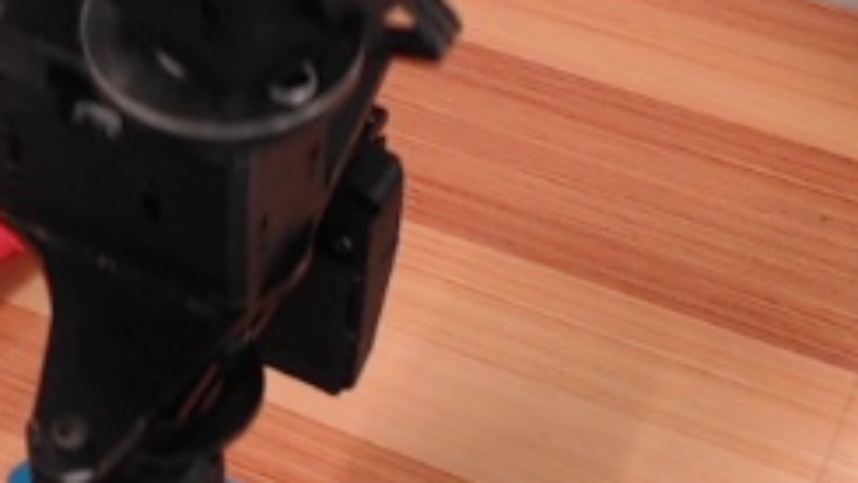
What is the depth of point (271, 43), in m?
0.282
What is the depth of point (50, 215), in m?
0.330
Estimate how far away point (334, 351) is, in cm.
39.0
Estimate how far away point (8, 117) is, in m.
0.317
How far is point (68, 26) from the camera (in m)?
0.301
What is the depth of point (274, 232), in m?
0.318
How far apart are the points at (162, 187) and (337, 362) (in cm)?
9.4
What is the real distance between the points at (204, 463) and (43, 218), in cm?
4.5
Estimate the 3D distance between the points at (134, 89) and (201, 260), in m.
0.038
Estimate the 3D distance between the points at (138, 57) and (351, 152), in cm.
7.6
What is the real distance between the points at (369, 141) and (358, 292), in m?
0.029
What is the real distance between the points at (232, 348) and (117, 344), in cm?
3.2
